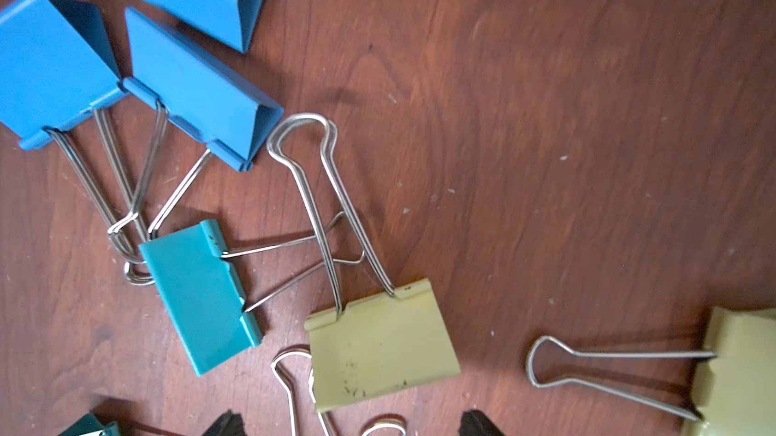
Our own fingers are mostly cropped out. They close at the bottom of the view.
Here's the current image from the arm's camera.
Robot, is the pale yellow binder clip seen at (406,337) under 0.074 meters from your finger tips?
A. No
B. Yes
B.
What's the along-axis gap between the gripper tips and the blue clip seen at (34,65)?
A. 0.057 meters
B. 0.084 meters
A.
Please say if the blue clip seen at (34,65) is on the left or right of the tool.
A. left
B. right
A.
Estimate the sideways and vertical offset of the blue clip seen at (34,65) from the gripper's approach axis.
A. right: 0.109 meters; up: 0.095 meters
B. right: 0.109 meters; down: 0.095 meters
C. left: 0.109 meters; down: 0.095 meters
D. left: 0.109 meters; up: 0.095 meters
D.
